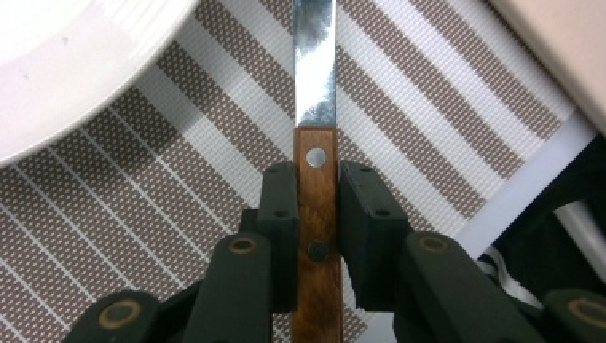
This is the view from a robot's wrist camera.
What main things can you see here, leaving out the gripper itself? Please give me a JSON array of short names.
["knife", "white dish", "woven placemat", "beige object"]
Is the distance from the camera to the surface at column 144, row 99 smaller than the distance from the camera to the knife located at column 314, row 118? Yes or no?
no
Taking depth into account, what's the distance between the knife located at column 314, row 118 and the surface at column 86, row 96? [inches] Answer in a sentence.
The surface at column 86, row 96 lies at a distance from the knife located at column 314, row 118 of about 2.6 inches.
What distance separates the surface at column 144, row 99 from the surface at column 512, row 98? [inches] Answer in a sentence.
The distance separating the surface at column 144, row 99 and the surface at column 512, row 98 is roughly 5.8 inches.
What distance separates the surface at column 450, row 219 from the camera? [inches] Answer in a sentence.
Measured from the camera, the surface at column 450, row 219 is 5.6 inches away.
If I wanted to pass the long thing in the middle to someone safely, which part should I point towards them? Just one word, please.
Handle
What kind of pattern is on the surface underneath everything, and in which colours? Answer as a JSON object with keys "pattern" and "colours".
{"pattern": "stripes", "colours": ["brown", "white"]}
